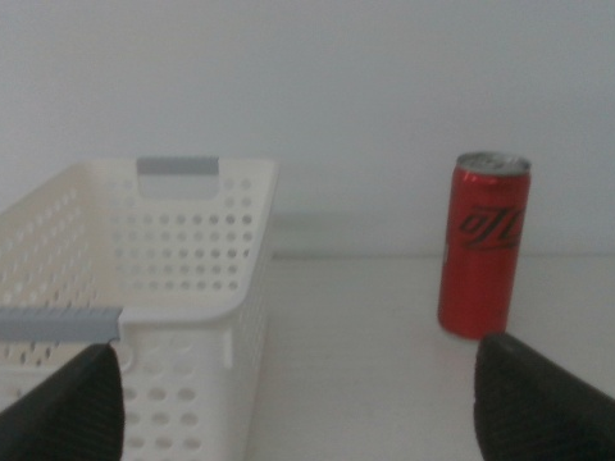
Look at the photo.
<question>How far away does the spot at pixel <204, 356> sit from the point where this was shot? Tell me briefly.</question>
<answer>About 0.276 m.</answer>
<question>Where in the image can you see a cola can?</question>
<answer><486, 246></answer>
